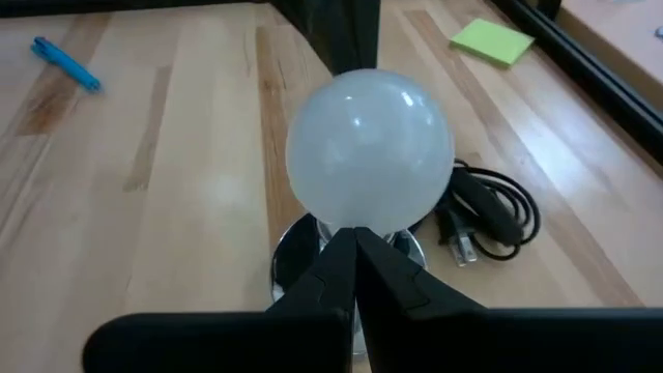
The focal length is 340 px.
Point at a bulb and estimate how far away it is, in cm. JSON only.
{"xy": [369, 146], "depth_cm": 10.2}
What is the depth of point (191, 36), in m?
0.40
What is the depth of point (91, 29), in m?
0.40
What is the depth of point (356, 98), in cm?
10.6
